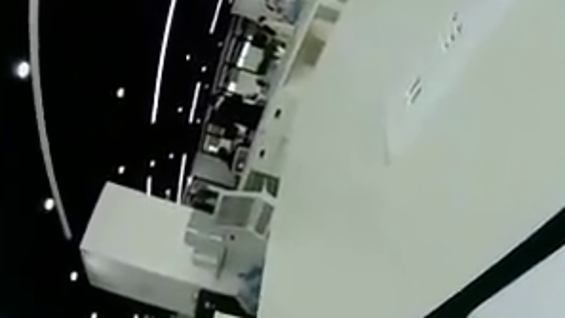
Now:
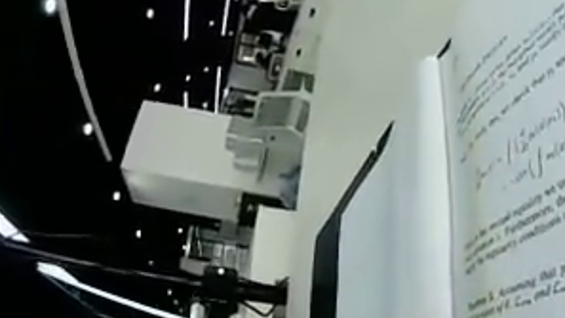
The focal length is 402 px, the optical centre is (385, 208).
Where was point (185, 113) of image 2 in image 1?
[147, 200]
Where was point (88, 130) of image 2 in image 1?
[50, 205]
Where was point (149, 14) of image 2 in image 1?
[119, 93]
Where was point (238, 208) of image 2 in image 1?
[195, 304]
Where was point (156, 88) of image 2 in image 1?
[120, 170]
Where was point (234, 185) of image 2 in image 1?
[192, 280]
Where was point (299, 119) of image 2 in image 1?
[260, 220]
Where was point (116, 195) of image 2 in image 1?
[74, 275]
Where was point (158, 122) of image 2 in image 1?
[120, 206]
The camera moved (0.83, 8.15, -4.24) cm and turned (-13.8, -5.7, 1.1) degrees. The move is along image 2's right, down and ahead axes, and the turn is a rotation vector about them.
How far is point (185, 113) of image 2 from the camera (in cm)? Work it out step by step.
In image 1: (147, 200)
Lens distortion: too large to triangulate
Depth: about 431.0 cm
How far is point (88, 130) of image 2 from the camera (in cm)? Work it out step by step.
In image 1: (50, 205)
Lens distortion: too large to triangulate
Depth: about 309.5 cm
